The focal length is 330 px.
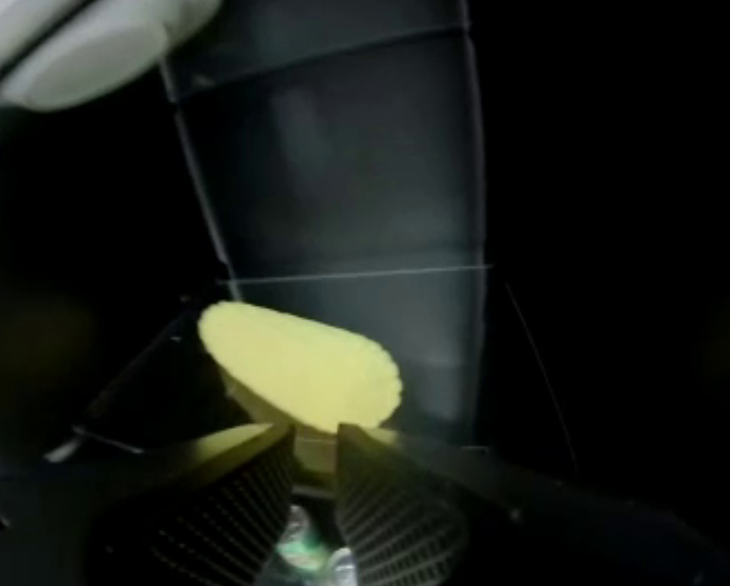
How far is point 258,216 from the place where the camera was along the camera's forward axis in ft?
1.064

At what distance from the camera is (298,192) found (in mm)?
306

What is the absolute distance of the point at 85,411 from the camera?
0.197 m

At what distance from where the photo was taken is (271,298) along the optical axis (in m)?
0.370

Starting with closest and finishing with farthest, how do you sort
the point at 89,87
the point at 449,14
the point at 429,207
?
the point at 89,87, the point at 449,14, the point at 429,207

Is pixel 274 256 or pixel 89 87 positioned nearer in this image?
pixel 89 87

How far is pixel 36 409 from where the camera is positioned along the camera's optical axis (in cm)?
15.8

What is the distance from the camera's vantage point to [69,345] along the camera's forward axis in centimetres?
18.8

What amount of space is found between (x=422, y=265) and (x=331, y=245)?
0.091 metres

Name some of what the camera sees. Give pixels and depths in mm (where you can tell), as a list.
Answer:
- yellow corn cob (296, 367)
- white oval fitting (87, 27): 82 mm

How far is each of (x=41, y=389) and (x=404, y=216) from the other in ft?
1.050

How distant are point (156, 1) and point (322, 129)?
7.57 inches

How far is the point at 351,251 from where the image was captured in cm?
32.8

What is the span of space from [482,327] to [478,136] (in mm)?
186

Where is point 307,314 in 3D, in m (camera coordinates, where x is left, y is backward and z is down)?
(0.064, -0.371, 0.024)

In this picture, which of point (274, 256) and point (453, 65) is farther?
point (274, 256)

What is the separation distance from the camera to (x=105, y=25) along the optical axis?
0.085 m

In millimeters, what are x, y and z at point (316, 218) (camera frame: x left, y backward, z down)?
(47, -317, -72)
